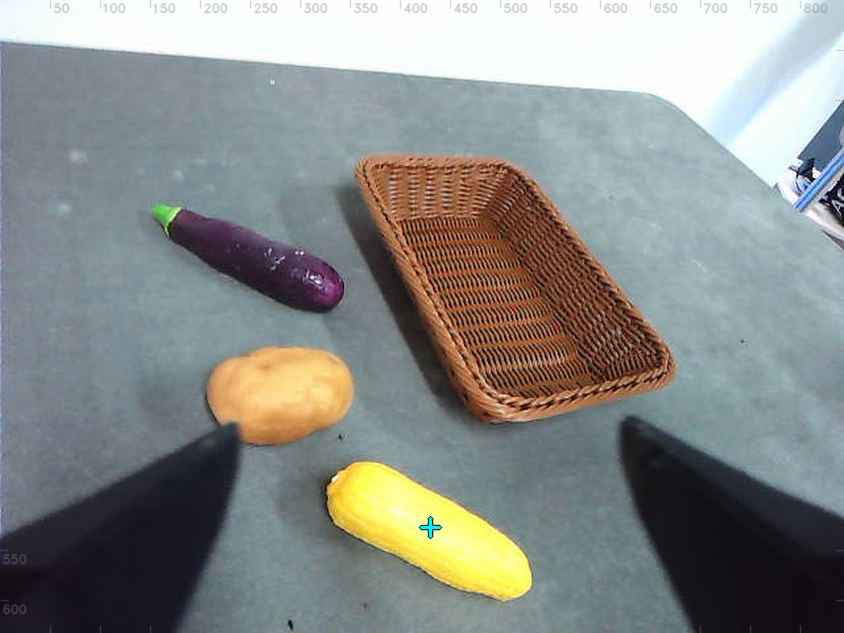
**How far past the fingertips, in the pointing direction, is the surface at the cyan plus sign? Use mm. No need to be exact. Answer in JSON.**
{"value_mm": 167}

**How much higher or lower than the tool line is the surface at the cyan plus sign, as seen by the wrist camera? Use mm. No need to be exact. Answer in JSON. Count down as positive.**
{"down_mm": 163}

